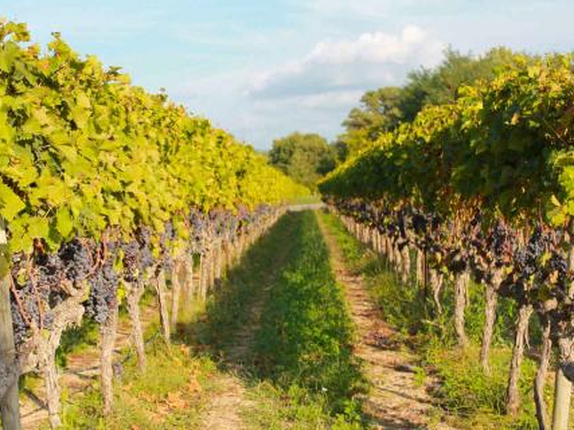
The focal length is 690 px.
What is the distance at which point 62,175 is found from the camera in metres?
4.39

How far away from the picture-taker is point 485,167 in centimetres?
616

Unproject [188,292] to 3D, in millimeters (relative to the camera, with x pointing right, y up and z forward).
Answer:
(-1914, -1507, 13314)

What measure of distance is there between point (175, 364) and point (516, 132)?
18.7 feet

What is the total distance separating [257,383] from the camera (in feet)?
29.1

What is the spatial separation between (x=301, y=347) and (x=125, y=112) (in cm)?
411

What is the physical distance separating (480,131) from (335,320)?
543 centimetres

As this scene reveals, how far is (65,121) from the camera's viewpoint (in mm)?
4574

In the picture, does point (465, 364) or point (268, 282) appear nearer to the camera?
point (465, 364)

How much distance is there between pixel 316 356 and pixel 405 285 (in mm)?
5394

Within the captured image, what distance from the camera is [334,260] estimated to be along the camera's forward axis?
75.4 feet

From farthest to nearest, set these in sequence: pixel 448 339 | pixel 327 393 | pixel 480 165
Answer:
1. pixel 448 339
2. pixel 327 393
3. pixel 480 165

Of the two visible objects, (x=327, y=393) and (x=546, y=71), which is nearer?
(x=546, y=71)

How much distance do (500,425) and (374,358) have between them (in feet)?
9.93

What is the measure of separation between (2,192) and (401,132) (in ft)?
35.1

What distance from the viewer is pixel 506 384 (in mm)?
8108

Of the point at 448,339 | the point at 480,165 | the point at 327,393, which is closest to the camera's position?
the point at 480,165

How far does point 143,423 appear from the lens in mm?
7181

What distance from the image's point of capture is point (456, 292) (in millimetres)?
9829

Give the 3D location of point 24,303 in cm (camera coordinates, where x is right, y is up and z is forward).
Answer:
(-217, -73, 558)

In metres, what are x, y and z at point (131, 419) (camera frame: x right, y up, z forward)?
(-1.64, -2.16, 7.16)

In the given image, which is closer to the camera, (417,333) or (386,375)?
(386,375)

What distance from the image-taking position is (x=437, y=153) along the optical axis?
9.94m
